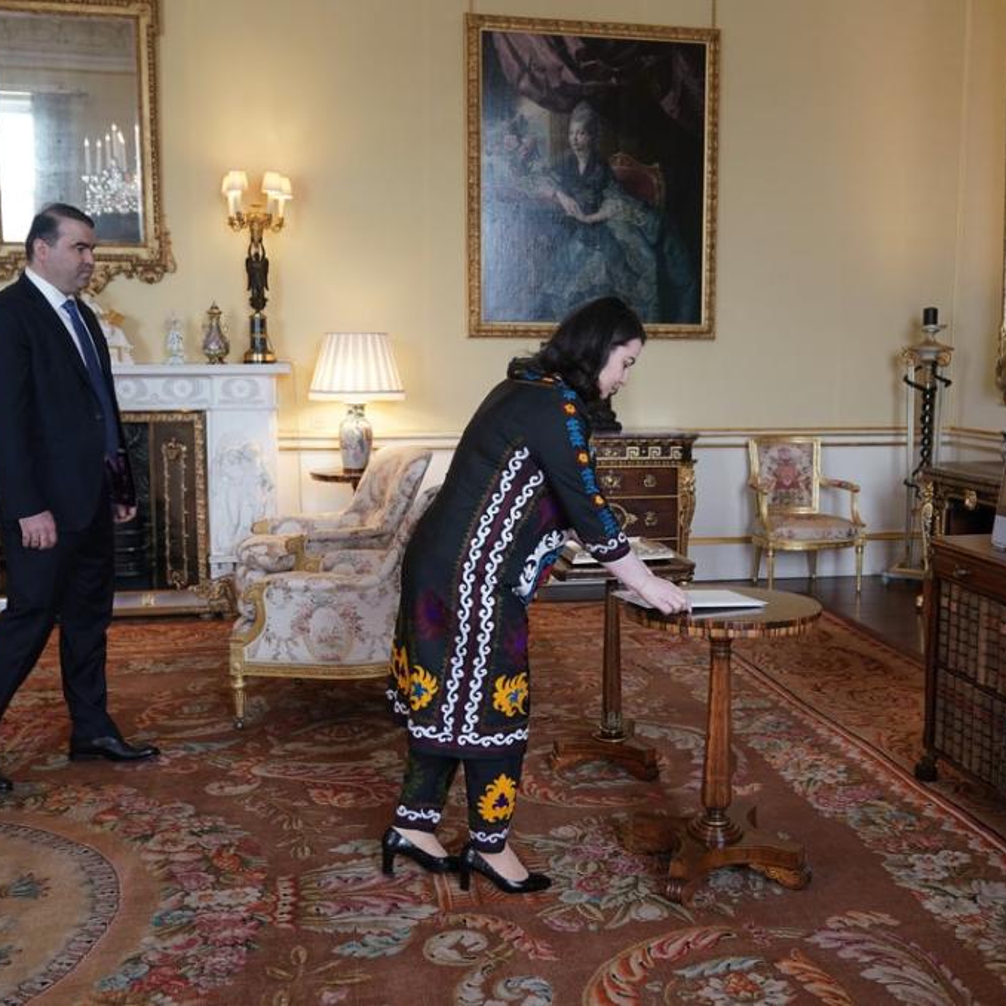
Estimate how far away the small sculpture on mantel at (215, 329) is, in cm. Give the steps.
Edges: (215, 303), (215, 364)
Real size ≈ 35.5 cm
Size in the image = 364 - 303 = 61 px
Focal length ≈ 1210 px
Depth = focal length × real size / size in the image = 1210 × 35.5 / 61 = 704.2 cm
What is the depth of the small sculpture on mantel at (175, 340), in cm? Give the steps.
Edges: (173, 315), (176, 364)
Real size ≈ 28.9 cm
Size in the image = √((176 - 173)² + (364 - 315)²) = 49 px
Depth = focal length × real size / size in the image = 1210 × 28.9 / 49 = 713.7 cm
